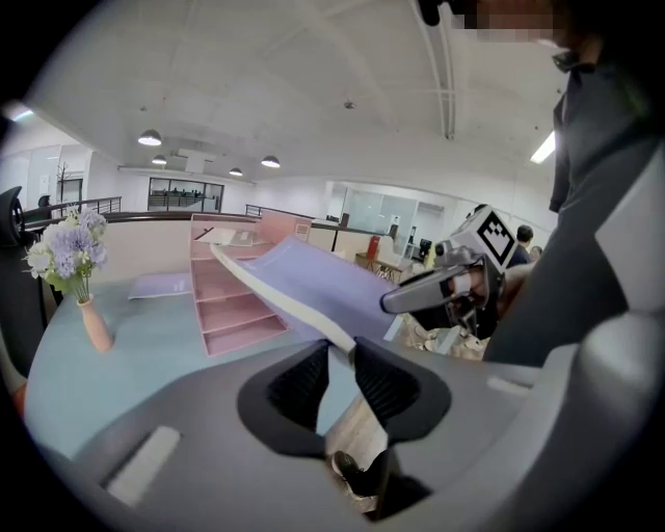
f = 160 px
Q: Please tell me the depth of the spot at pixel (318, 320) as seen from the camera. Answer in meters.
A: I'd estimate 0.104 meters.
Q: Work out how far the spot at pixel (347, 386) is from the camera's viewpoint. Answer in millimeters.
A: 310 millimeters.
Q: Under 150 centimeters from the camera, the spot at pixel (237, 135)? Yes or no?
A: No.
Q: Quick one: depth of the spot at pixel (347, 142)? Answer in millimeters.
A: Close to 3541 millimeters.
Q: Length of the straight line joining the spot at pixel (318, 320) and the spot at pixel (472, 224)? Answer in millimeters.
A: Around 201 millimeters, point to point.
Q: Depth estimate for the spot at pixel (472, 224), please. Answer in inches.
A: 5.9 inches or so.
